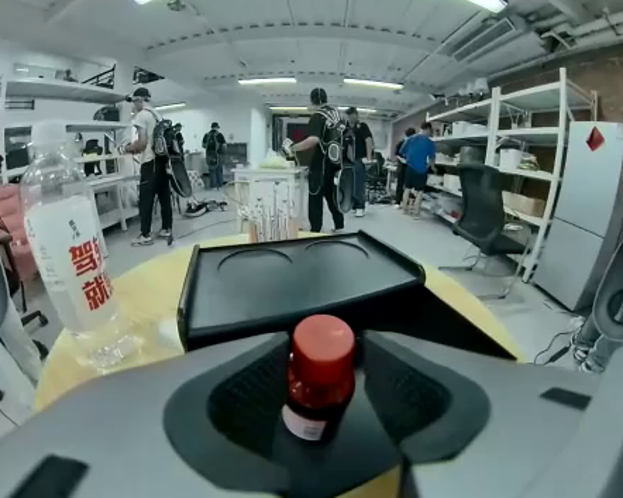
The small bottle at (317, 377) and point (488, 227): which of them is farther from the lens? point (488, 227)
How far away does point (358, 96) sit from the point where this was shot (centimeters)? 410 centimetres
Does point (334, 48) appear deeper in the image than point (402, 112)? no
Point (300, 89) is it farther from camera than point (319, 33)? yes
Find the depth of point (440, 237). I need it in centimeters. 259 centimetres
